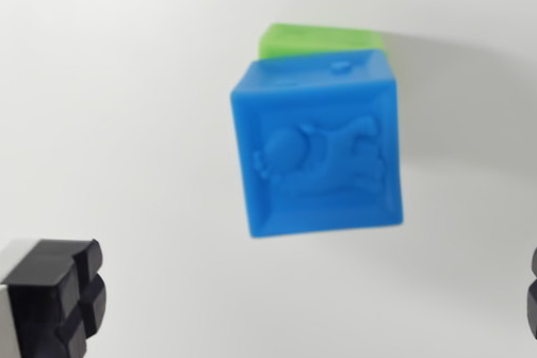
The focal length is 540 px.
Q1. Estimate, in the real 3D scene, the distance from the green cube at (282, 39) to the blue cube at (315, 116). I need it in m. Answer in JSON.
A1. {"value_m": 0.062}

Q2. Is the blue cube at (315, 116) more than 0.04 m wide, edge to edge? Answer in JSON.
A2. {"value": true}

